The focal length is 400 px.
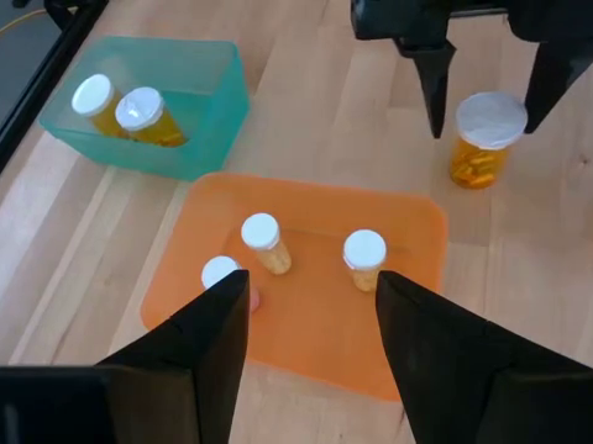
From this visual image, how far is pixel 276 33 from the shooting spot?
1.567 feet

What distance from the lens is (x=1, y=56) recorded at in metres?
2.162

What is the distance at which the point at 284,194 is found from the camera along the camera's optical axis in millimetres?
305

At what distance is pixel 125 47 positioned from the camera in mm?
422

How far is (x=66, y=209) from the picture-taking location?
41.4 centimetres

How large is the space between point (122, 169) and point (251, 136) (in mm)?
146

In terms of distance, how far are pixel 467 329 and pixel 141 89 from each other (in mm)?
373

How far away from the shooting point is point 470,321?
0.255 feet

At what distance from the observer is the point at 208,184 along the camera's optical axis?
310 millimetres

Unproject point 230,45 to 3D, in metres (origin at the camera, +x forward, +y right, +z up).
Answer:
(0.373, -0.063, 0.166)

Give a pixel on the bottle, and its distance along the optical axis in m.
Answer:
(489, 136), 0.282 m

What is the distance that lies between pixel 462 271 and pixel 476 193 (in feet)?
0.234

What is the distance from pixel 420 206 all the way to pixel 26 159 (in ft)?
1.493

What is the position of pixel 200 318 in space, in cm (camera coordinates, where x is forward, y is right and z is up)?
(7.5, -1.8, -1.9)

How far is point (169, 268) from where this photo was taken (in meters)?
0.289

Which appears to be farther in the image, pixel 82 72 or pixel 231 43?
pixel 82 72

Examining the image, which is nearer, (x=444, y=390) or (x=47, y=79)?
(x=444, y=390)
